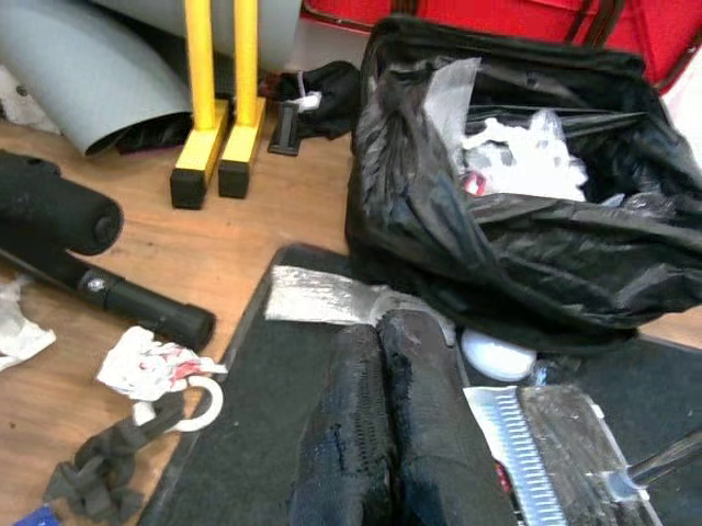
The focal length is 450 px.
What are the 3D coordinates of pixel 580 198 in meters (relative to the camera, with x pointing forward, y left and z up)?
(0.642, -0.325, 0.092)

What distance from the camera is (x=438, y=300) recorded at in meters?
0.564

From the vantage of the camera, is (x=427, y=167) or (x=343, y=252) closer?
(x=427, y=167)

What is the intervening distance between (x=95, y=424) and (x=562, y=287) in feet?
1.867

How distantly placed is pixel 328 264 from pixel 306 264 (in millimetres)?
36

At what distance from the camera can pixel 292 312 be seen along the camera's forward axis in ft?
2.010

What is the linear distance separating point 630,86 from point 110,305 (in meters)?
0.863

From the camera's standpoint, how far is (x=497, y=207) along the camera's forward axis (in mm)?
512

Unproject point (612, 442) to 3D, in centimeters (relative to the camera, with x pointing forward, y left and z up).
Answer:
(48.1, -27.9, -19.8)

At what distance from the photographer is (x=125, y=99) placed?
2.498ft

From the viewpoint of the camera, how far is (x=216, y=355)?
56.4cm

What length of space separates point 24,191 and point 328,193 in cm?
55.9

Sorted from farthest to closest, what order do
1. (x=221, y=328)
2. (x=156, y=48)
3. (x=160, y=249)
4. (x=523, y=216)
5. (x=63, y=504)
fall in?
(x=156, y=48), (x=160, y=249), (x=221, y=328), (x=523, y=216), (x=63, y=504)

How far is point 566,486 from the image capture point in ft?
1.424

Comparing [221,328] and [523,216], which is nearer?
[523,216]

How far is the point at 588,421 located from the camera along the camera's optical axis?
493 millimetres

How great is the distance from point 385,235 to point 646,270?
1.130 ft

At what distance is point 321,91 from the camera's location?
102.9 centimetres

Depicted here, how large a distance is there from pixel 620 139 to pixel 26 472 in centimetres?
87.6

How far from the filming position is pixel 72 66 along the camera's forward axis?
2.378 feet

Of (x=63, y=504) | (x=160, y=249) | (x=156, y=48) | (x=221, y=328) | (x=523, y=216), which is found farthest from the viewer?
(x=156, y=48)

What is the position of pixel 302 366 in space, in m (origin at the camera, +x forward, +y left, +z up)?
(0.568, 0.071, -0.135)

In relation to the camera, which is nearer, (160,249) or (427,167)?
(427,167)
